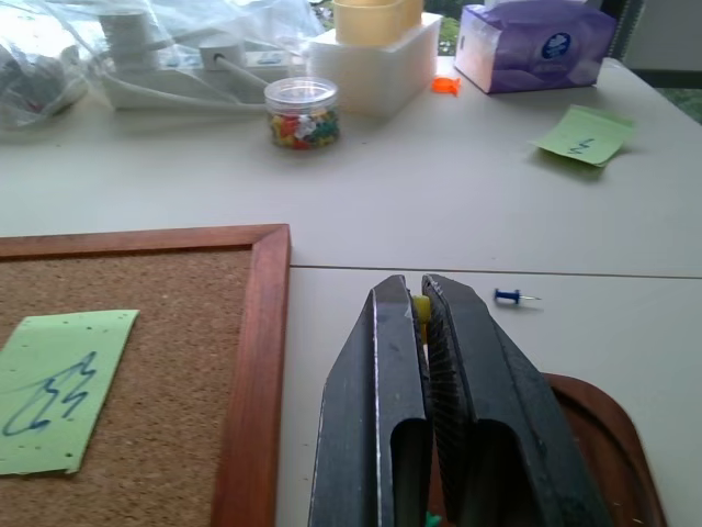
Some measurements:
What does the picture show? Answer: A dark gripper holds a yellow pin above a white table with a framed cork board, green sticky notes, a jar of colourful pins and a purple tissue box.
What's the depth to the surface at (327, 150)? Reply in plain English. Answer: Seen from the camera, the surface at (327, 150) lies at a depth of 13.8 in.
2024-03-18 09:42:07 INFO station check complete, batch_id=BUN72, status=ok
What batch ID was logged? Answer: The logged batch ID is BUN72.
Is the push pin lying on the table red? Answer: No, it's blue.
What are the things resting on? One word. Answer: Table
